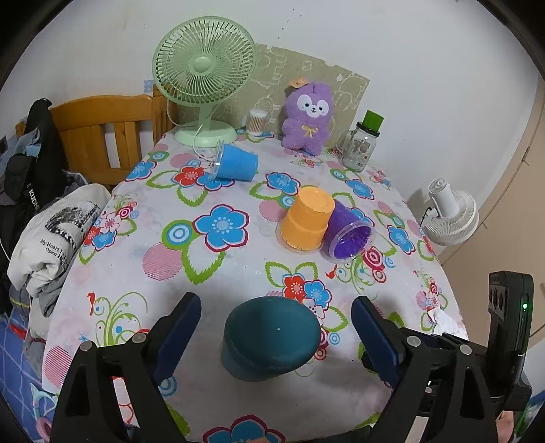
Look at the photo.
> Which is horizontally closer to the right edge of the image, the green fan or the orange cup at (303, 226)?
The orange cup
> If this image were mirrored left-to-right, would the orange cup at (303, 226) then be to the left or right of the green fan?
Left
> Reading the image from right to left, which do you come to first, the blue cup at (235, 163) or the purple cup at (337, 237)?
The purple cup
